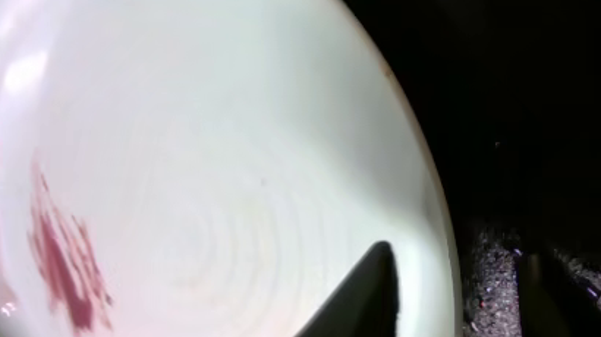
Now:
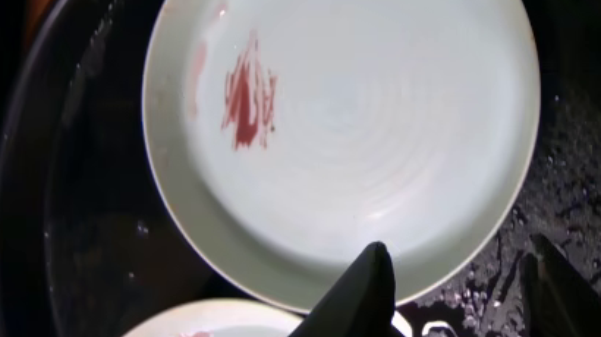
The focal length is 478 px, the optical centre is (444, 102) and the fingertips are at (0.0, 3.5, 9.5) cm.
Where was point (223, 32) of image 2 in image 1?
[3, 179]
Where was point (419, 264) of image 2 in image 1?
out of view
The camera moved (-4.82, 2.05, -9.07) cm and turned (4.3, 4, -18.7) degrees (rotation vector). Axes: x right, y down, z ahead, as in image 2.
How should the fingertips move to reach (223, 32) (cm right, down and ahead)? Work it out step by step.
Same point in image 1: (3, 179)
Lens distortion: small
With the camera's turn undone = (3, 179) rotated by (-4.3, -4, 18.7) degrees = (-72, 59)
Shift in x = -72 - 223 = -295 px
Pixels from centre = -72 - 444 = -516 px
Depth = (focal length * move right - pixels from centre * move ahead) / shift = (478 * (-4.82) - (-516) * (-9.07)) / (-295) = (-2303.96 - 4680.12) / (-295) = -6984.08 / (-295) = 23.7 cm
Right of the camera = (x - centre x) * depth / focal length = (223 - 444) * 23.7 / 478 = -11.0 cm
Down from the camera = (y - centre y) * depth / focal length = (32 - 102) * 23.7 / 478 = -3.5 cm
Offset = (right, down, depth) - fingertips = (-11.0, -3.5, 23.7) - (0.0, 3.5, 9.5) = (-11.0, -7.0, 14.2) cm
Is that point where the fingertips would close? no
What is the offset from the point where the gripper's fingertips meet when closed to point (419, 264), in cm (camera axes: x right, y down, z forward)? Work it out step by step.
Same point in image 1: out of view, so can't triangulate
Depth by eye: about 20.0 cm
Right of the camera = (x - centre x) * depth / focal length = (419 - 444) * 20.0 / 478 = -1.0 cm
Down from the camera = (y - centre y) * depth / focal length = (264 - 102) * 20.0 / 478 = 6.8 cm
Offset = (right, down, depth) - fingertips = (-1.0, 6.8, 20.0) - (0.0, 3.5, 9.5) = (-1.0, 3.3, 10.5) cm
Is that point where the fingertips would close? no
